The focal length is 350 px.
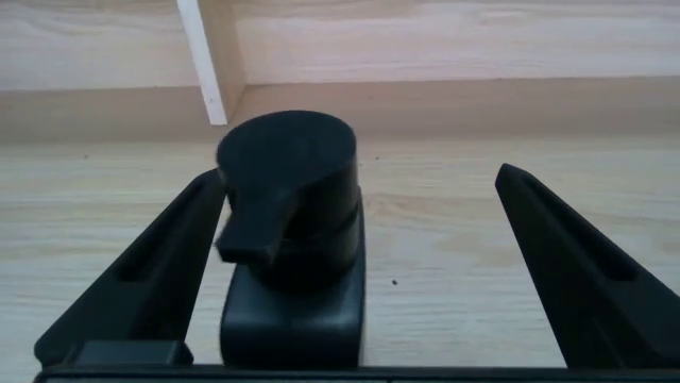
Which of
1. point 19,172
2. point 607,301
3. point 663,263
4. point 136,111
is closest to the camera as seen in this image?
point 607,301

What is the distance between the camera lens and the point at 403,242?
0.700ft

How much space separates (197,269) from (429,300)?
0.129 m

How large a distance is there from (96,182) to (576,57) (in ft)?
1.501

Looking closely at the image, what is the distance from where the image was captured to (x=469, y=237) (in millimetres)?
212

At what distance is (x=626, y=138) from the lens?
28.2 cm

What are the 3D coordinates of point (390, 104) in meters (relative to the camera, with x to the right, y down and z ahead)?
(0.049, -0.083, 0.337)

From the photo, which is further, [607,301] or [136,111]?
[136,111]

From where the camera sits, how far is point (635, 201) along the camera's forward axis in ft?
0.762

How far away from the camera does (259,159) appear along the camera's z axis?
0.235 feet

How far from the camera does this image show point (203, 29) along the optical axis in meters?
0.303

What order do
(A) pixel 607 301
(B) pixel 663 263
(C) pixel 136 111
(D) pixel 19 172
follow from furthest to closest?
(C) pixel 136 111 → (D) pixel 19 172 → (B) pixel 663 263 → (A) pixel 607 301

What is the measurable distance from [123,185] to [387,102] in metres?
0.242

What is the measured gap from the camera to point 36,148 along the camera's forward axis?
317mm

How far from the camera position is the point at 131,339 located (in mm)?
63

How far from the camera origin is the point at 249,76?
1.264 ft

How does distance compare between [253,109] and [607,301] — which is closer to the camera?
[607,301]

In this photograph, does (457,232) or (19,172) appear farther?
(19,172)

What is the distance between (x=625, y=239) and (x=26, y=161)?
1.523 ft

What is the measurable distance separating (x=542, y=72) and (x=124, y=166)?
1.346ft

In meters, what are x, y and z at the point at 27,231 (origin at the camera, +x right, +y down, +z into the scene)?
(-0.217, 0.028, 0.238)

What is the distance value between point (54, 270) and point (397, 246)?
0.692ft

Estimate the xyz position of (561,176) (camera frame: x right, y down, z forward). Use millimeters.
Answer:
(164, -11, 255)
